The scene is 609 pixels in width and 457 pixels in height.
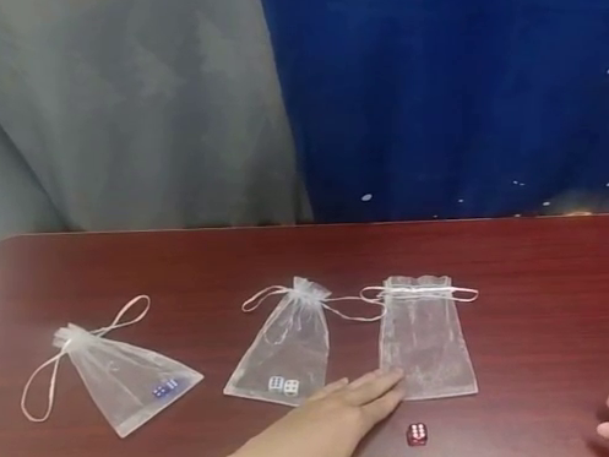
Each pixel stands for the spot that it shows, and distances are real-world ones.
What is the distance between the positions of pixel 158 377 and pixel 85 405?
68mm

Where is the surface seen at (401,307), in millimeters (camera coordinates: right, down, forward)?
(102, 92, 597)

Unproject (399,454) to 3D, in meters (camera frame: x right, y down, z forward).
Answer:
(0.084, 0.222, 0.501)

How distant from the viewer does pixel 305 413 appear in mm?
483

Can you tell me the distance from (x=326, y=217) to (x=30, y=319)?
0.34 metres

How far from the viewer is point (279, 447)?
44.2cm

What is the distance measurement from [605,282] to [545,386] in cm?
16.6

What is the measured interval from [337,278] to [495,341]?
189mm

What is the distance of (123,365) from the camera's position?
573 mm

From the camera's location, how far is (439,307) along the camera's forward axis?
0.59 metres

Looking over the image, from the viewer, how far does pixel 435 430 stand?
520mm

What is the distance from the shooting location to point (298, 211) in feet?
2.32

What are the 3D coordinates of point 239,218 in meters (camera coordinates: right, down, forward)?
(-0.077, -0.013, 0.718)

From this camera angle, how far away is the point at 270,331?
0.56 metres

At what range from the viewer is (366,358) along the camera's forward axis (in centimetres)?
61.4

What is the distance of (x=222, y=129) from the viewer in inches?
24.61

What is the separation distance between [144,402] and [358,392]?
0.20 m

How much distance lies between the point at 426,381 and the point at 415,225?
0.775ft
